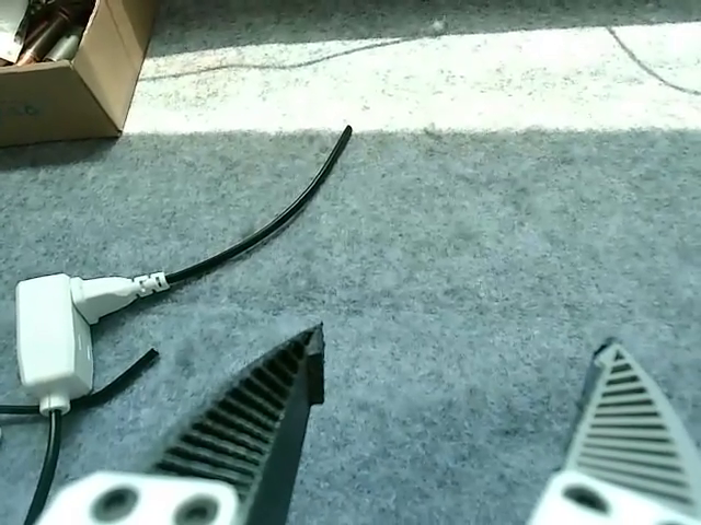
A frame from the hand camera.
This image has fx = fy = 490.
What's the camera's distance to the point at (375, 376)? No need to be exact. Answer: approx. 201 mm
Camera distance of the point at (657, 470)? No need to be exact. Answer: approx. 76 mm
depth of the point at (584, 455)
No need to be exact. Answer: approx. 81 mm
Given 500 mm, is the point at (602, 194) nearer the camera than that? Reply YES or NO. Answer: YES
